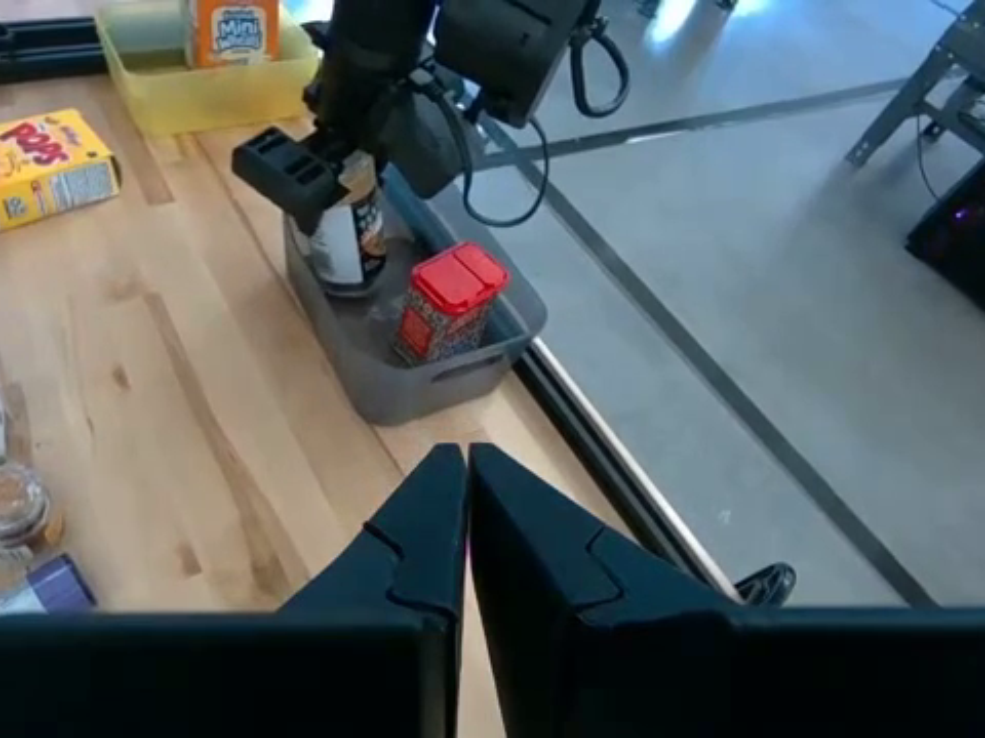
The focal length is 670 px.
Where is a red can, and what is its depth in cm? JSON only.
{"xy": [462, 277], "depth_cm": 46.7}
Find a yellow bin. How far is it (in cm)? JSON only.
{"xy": [179, 99], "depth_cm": 59.8}
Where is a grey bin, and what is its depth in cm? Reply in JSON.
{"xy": [399, 392], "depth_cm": 44.8}
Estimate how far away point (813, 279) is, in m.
2.157
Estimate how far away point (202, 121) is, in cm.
63.1
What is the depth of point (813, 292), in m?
2.120
